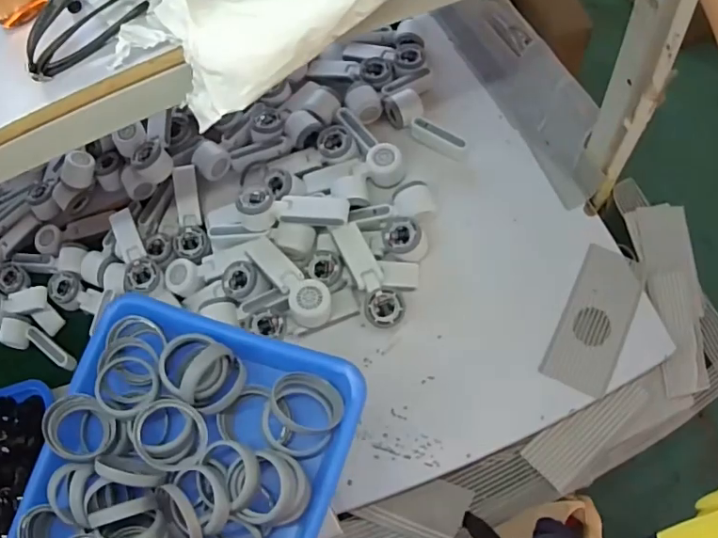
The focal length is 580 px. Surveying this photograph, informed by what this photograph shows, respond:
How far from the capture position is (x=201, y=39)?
403mm

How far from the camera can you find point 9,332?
86.8 centimetres

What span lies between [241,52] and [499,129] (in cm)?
64.6

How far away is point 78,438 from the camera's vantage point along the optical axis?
46.8cm

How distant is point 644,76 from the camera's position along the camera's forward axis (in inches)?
25.76

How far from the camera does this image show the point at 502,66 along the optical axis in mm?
996

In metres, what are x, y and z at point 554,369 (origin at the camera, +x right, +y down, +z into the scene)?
(0.280, 0.151, 0.797)

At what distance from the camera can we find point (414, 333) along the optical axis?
2.756 feet

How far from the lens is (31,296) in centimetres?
89.3

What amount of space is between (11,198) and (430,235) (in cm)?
79.1

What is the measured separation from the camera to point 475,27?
106.5 cm

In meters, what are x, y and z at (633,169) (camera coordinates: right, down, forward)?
(0.851, -0.279, 1.624)

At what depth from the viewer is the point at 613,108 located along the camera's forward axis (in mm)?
739

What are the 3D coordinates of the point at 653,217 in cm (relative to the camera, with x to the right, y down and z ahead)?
(51.0, -7.2, 90.7)
